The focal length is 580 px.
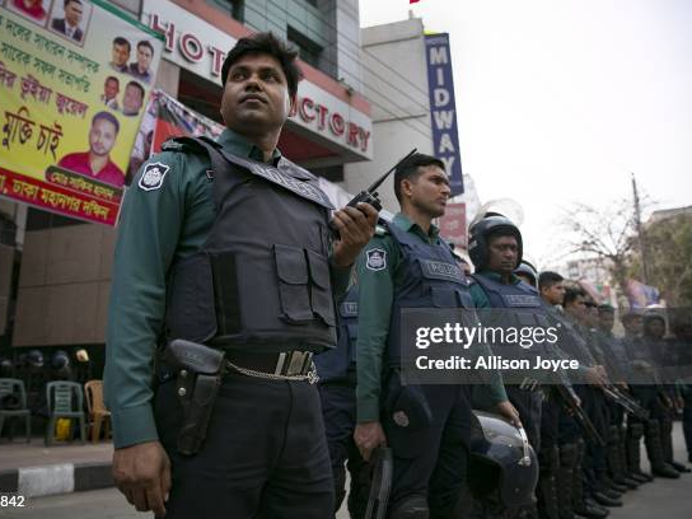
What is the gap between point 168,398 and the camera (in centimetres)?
135

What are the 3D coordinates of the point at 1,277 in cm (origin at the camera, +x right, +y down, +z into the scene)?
(-769, 41, 1283)

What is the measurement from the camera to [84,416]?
843cm

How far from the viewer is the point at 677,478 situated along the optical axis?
20.2 ft

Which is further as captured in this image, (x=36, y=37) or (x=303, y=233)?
(x=36, y=37)

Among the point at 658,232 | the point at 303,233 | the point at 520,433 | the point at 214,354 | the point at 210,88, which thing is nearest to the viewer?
the point at 214,354

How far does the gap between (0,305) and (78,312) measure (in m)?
2.53

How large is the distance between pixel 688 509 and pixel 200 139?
498cm

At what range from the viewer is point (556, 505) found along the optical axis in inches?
157

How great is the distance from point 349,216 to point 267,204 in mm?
231

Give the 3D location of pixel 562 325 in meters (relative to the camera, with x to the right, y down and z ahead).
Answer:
(1.77, 0.54, 4.81)

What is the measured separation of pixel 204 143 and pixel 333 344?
0.64 m

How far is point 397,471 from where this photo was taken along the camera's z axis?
243cm

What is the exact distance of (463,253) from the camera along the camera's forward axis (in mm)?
16279

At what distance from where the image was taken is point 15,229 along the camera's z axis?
13.2 meters

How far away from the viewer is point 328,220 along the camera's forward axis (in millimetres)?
1753

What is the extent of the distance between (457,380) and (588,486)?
10.8ft

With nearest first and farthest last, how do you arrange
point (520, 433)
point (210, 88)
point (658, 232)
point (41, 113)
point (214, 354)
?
point (214, 354) < point (520, 433) < point (41, 113) < point (210, 88) < point (658, 232)

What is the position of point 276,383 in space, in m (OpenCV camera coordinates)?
(-0.17, 0.30, 1.41)

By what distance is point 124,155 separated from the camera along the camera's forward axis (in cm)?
694

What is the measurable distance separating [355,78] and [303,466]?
16460mm

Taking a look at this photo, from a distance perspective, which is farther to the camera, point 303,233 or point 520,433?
point 520,433
